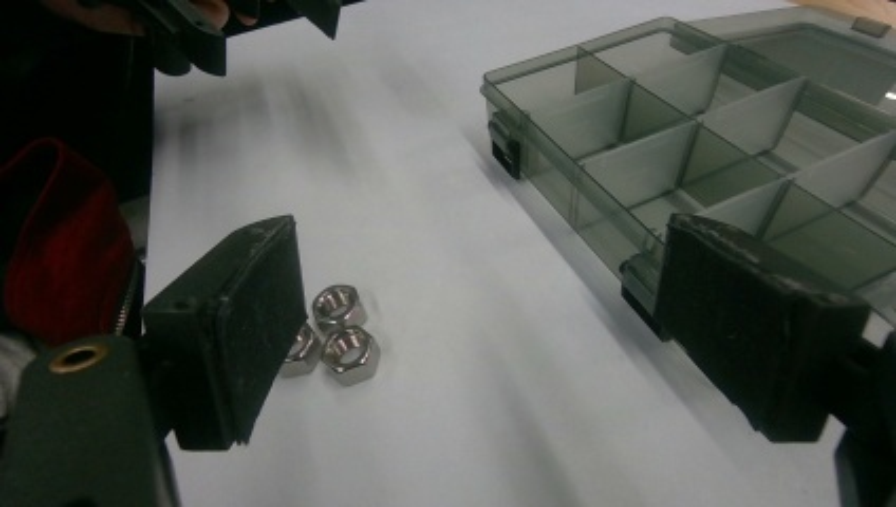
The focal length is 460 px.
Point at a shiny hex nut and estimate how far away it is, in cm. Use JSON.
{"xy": [303, 355], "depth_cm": 19.1}
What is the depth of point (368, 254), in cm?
23.8
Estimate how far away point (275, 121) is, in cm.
34.1
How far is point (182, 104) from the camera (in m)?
0.38
